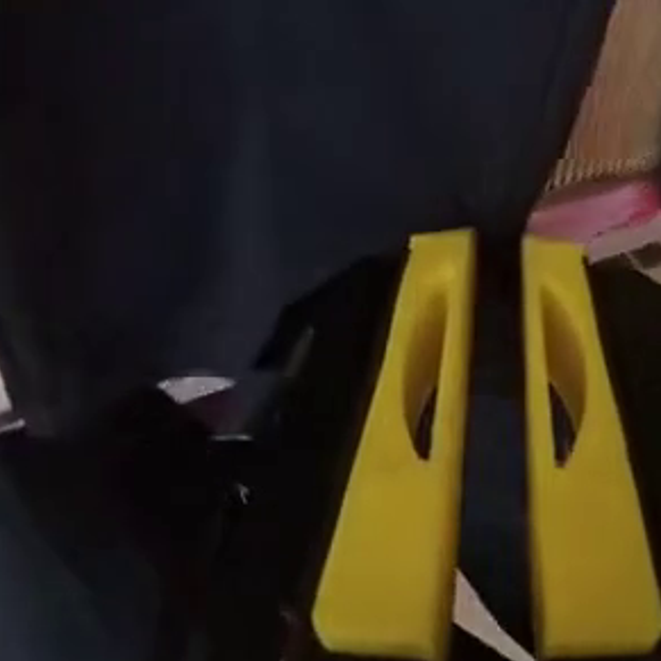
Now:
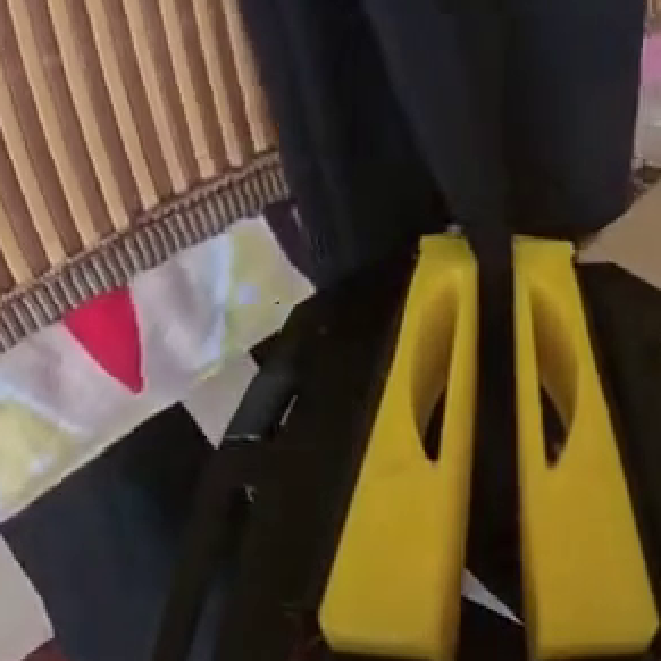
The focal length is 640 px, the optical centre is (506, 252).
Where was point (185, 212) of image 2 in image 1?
out of view
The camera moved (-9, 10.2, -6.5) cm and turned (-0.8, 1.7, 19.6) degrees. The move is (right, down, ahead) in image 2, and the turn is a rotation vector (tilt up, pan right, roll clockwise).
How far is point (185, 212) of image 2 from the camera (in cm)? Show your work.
Same point in image 1: out of view, so can't triangulate
Estimated depth ≈ 16.3 cm
